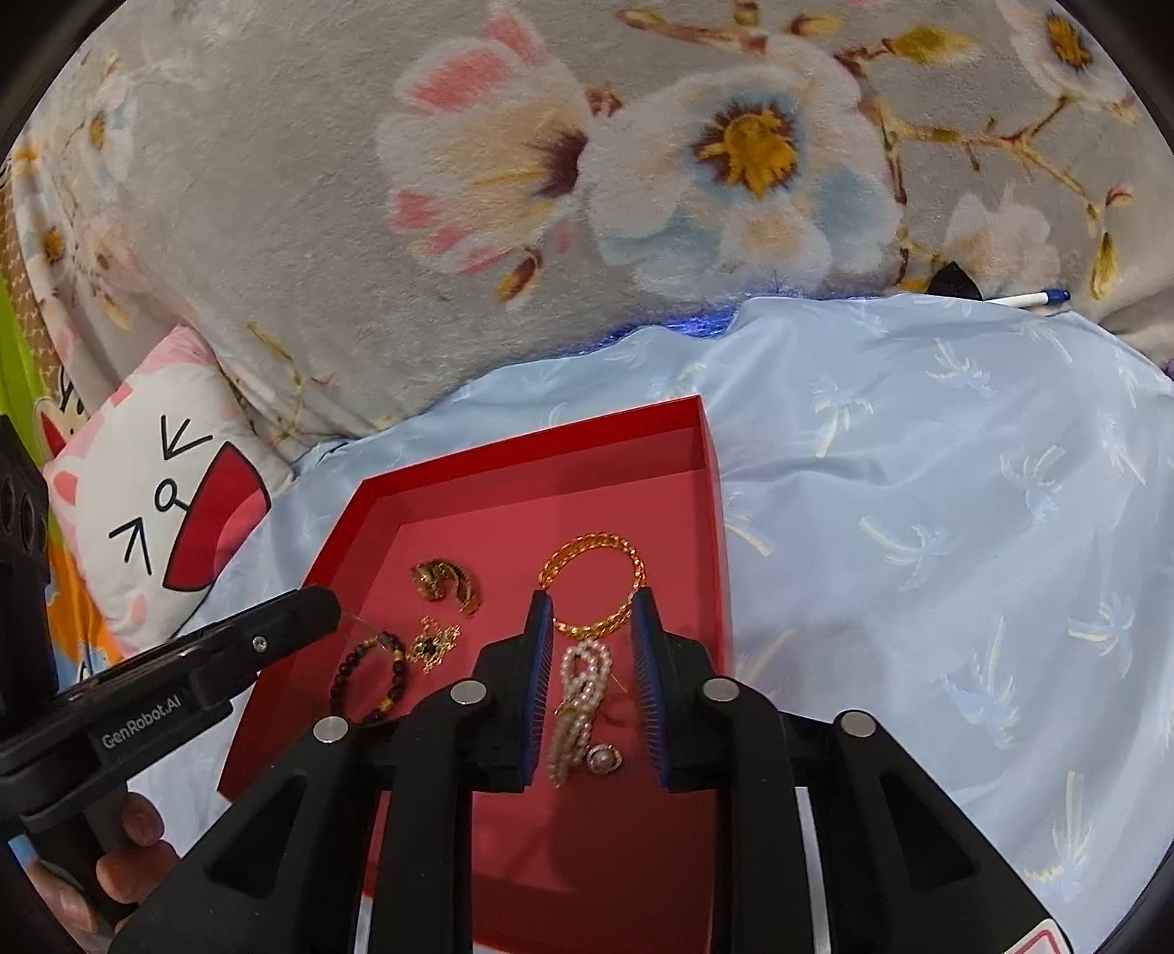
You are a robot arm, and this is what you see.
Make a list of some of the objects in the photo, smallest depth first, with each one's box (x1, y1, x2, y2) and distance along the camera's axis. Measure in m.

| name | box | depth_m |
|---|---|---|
| red box | [220, 398, 732, 954] | 0.126 |
| pearl necklace | [547, 638, 622, 787] | 0.187 |
| black bead bracelet | [329, 632, 407, 727] | 0.213 |
| gold bangle | [539, 533, 646, 640] | 0.238 |

